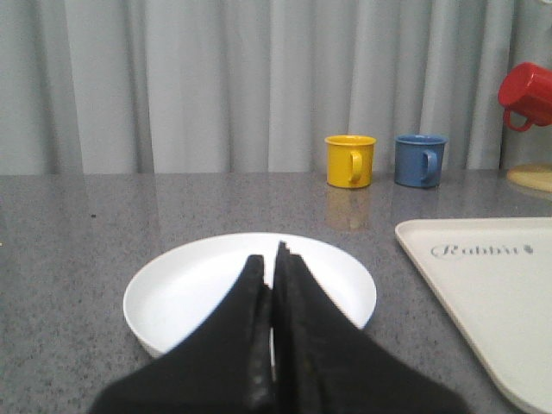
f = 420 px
Let me know whether the white plate at [208, 289] is farther from the camera than 84 centimetres.
a: Yes b: No
b: No
Quick one: depth of the spot at [55, 362]?
a: 39 centimetres b: 27 centimetres
b: 27 centimetres
what is distance of the spot at [377, 115] to the camera
a: 35 centimetres b: 8 centimetres c: 17 centimetres d: 72 centimetres
d: 72 centimetres
Say the depth of the spot at [382, 233].
a: 27 centimetres b: 15 centimetres c: 47 centimetres
c: 47 centimetres
From this vantage point, how far off is the spot at [539, 37]?
a: 96 centimetres b: 68 centimetres
b: 68 centimetres
